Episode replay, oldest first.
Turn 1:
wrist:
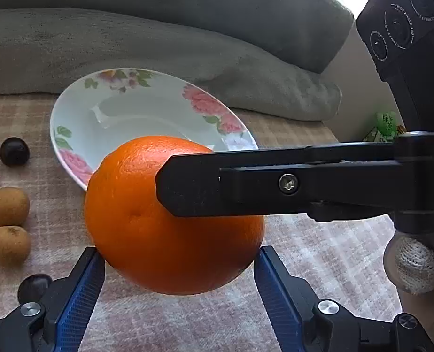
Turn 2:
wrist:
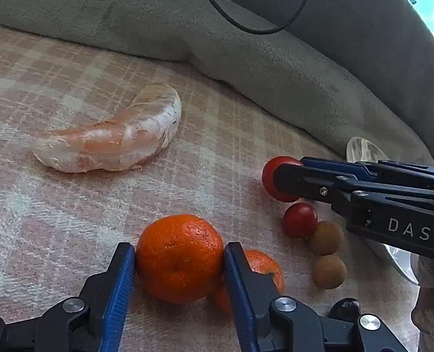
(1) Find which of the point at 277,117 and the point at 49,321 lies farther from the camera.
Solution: the point at 277,117
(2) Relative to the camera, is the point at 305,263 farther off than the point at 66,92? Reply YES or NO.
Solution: YES
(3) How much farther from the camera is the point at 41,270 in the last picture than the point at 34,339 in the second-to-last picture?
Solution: 1.8 inches
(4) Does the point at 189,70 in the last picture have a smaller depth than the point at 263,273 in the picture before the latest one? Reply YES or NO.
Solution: NO
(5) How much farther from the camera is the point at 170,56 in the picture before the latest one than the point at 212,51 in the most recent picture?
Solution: 2.5 inches
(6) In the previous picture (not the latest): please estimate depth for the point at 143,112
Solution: 10.4 inches
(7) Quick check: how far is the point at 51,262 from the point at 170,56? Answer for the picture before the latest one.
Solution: 9.3 inches
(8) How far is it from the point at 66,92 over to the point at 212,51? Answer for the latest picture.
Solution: 4.9 inches
